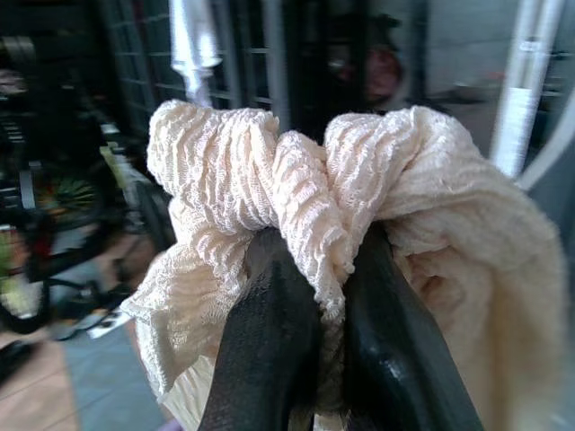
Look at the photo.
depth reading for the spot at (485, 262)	4 inches
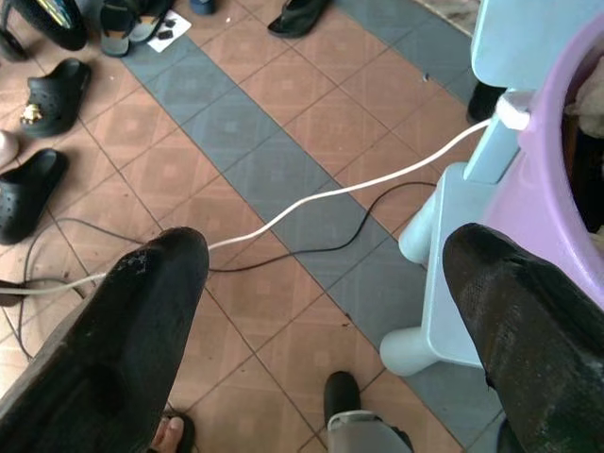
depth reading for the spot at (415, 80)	38 inches
